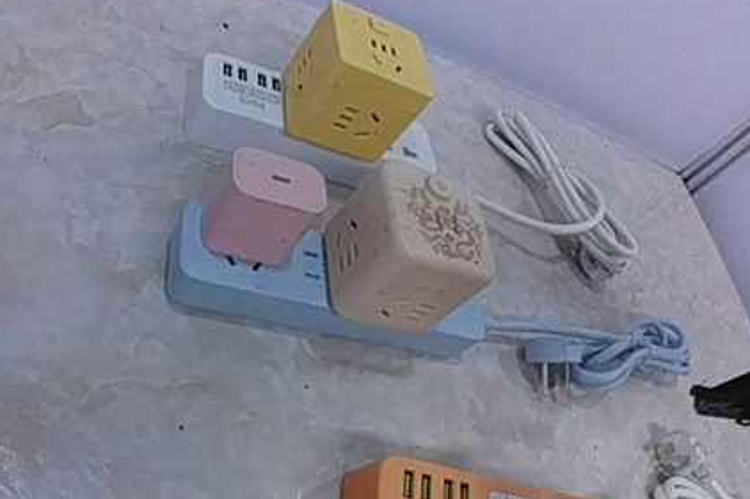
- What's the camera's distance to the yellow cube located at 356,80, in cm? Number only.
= 30
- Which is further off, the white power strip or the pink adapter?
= white power strip
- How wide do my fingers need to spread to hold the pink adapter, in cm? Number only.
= 4
